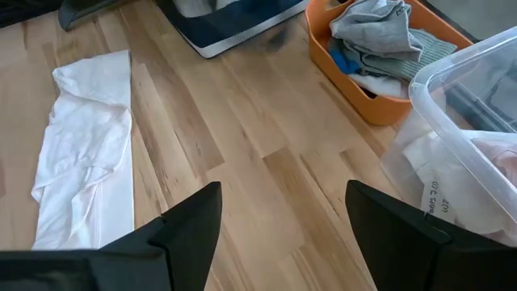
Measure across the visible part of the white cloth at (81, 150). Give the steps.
Real span: about 12.6 cm
Edges: (40, 151), (130, 149)
Span in the image = sqrt((130 - 40)^2 + (151 - 149)^2) = 90 px
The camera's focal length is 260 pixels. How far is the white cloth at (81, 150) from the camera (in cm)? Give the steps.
Depth = focal length * real span / span in the image = 260 * 12.6 / 90 = 36.4 cm
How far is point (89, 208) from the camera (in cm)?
32.2
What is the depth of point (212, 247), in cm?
9.2
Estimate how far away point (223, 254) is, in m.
0.298
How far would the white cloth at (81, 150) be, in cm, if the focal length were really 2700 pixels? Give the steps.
Depth = focal length * real span / span in the image = 2700 * 12.6 / 90 = 378.0 cm
